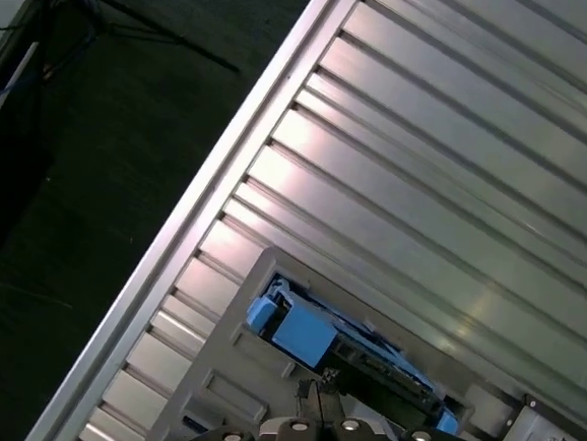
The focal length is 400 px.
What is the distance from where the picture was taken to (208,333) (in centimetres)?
35.0

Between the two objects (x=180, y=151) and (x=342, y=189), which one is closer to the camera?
(x=342, y=189)

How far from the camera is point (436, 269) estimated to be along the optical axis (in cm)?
35.7

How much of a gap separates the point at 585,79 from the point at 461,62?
0.113m

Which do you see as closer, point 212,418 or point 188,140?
point 212,418

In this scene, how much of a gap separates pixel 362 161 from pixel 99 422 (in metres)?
0.327

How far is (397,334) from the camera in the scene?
350mm

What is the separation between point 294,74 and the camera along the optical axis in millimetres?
363

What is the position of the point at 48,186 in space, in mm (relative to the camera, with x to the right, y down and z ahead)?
(-697, -97, 1131)

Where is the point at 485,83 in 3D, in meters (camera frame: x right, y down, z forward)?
(0.174, -0.123, 0.363)

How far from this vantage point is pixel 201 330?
0.351 meters

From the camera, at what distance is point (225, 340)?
0.342 m

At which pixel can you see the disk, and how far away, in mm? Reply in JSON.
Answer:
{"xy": [343, 344], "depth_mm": 202}

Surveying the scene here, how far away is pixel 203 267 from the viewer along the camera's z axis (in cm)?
35.4

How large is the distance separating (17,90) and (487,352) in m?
1.192

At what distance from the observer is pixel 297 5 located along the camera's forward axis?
3.767ft

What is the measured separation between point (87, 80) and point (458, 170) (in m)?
1.139

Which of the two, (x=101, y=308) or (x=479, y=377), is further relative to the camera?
(x=101, y=308)
